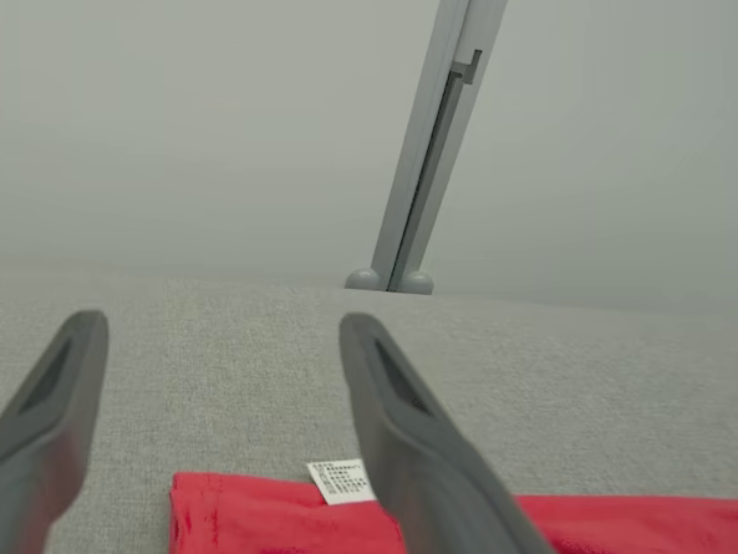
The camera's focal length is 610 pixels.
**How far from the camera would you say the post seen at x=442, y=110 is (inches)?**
Estimated at 27.6 in.

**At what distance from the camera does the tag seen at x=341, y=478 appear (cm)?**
25.5 cm from the camera.

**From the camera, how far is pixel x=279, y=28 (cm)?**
Depth: 60.0 cm.

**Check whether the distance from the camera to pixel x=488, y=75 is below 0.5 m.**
No.

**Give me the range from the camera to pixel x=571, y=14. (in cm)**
About 67.0 cm from the camera.

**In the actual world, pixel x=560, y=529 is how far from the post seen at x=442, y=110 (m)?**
Estimated: 0.536 m.

